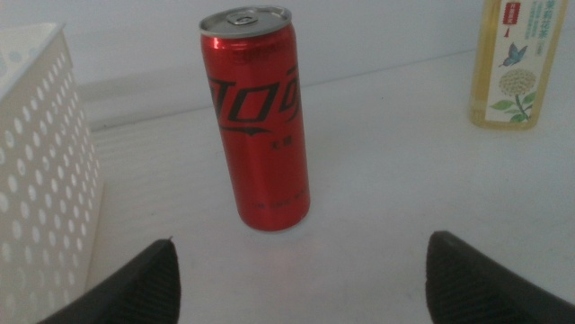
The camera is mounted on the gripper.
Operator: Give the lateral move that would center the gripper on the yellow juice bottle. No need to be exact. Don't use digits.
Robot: One hundred ninety-four millimetres right
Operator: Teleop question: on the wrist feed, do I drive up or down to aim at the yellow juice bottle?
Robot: Up
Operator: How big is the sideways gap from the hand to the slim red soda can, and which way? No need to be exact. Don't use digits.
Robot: Twenty millimetres left
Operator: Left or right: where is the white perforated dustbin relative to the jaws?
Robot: Left
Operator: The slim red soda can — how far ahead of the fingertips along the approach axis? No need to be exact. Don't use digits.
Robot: One hundred twenty-six millimetres
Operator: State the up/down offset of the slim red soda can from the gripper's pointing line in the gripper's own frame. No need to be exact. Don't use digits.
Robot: Nine millimetres up
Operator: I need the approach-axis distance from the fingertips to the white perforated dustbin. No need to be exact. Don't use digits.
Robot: One hundred twelve millimetres
